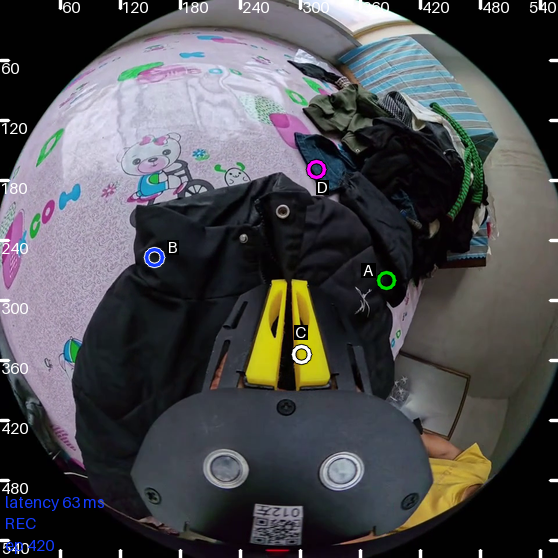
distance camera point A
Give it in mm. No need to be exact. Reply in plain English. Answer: About 407 millimeters.
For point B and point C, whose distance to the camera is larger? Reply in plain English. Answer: Point B, it's more distant.
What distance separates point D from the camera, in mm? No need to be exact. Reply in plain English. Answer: About 350 millimeters.
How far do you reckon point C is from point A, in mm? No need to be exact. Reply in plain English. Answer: Just about 446 millimeters.
